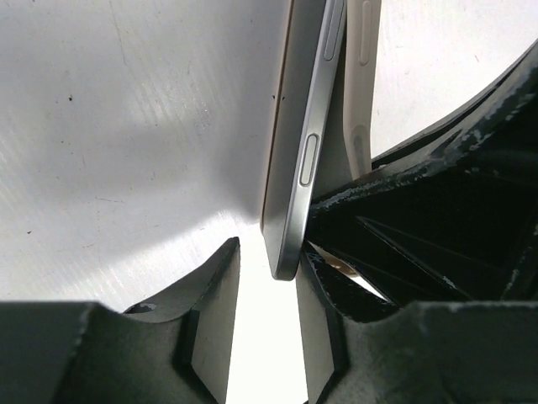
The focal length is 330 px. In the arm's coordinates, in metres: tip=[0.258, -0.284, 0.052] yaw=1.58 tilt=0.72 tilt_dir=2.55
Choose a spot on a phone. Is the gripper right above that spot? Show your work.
Phone: pixel (316, 24)
Going straight down, the gripper lands at: (239, 220)
Offset right in the picture ≈ 0.009 m
Offset up in the picture ≈ 0.086 m
Picture right, in the arm's axes = (cos(yaw), sin(yaw)) = (cos(1.58), sin(1.58)) = (-0.009, 1.000)
Picture up, in the arm's axes = (-sin(yaw), cos(yaw)) = (-1.000, -0.009)
Move = offset right × picture right + offset up × picture up = 0.009 × (-0.009, 1.000) + 0.086 × (-1.000, -0.009) = (-0.086, 0.008) m
Goal = tip + move = (0.258, -0.284) + (-0.086, 0.008) = (0.172, -0.276) m
Distance to move = √((-0.086)² + 0.008²) = 0.086 m
Lined up (within 0.02 m)? 0.086 ≥ 0.02, so no
